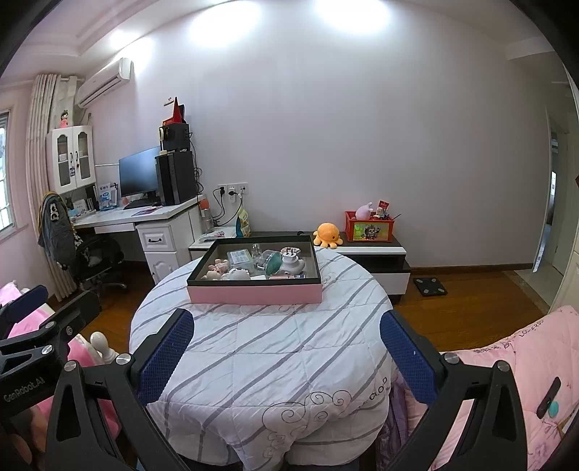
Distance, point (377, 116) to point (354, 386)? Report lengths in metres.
Roughly 1.652 m.

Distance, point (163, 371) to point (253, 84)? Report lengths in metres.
Roughly 1.769 m.

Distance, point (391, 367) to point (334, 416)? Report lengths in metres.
Roughly 0.125 m.

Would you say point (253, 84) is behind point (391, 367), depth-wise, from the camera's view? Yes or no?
Yes.

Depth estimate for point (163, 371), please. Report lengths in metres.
Around 0.073 m.

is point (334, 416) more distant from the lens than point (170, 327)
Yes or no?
Yes.

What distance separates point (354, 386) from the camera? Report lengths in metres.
The depth is 0.260 m.

